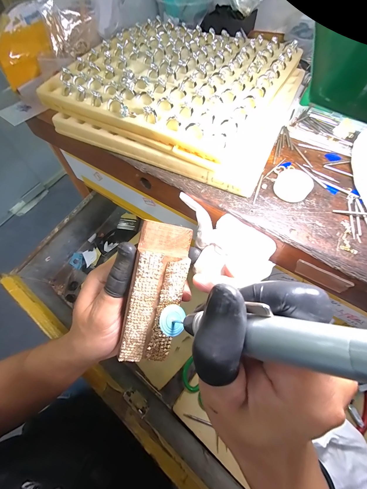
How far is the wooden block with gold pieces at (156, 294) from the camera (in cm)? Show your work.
Endpoints: (165, 223), (139, 361)
Actual size: about 13.3 cm
Apparent size = sqrt((165 - 139)^2 + (361 - 223)^2) = 140 px
Focal length: about 200 px
Depth = focal length * actual size / apparent size = 200 * 13.3 / 140 = 19.0 cm
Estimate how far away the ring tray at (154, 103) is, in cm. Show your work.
Endpoints: (45, 81), (233, 154)
Actual size: about 26.4 cm
Apparent size = sqrt((233 - 45)^2 + (154 - 81)^2) = 202 px
Depth = focal length * actual size / apparent size = 200 * 26.4 / 202 = 26.1 cm
